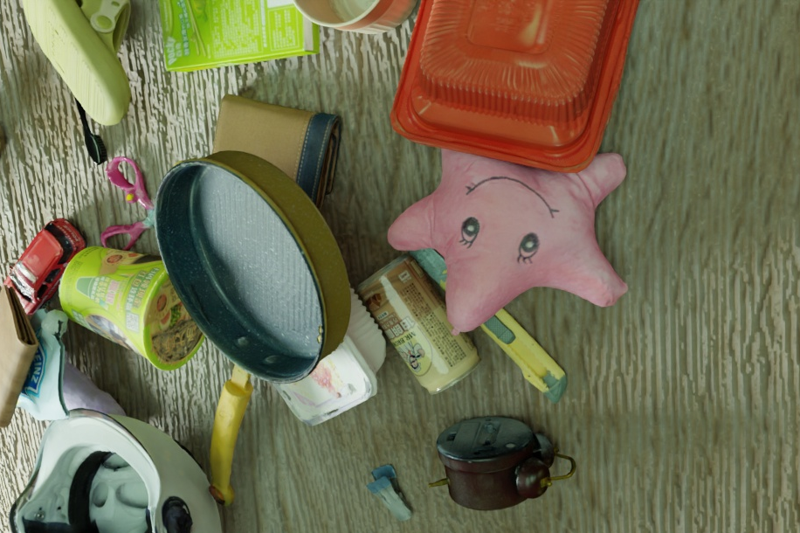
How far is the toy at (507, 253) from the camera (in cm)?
64.6
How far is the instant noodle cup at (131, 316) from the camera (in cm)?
78.2
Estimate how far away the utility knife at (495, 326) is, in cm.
70.5
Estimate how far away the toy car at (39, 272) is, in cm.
84.6
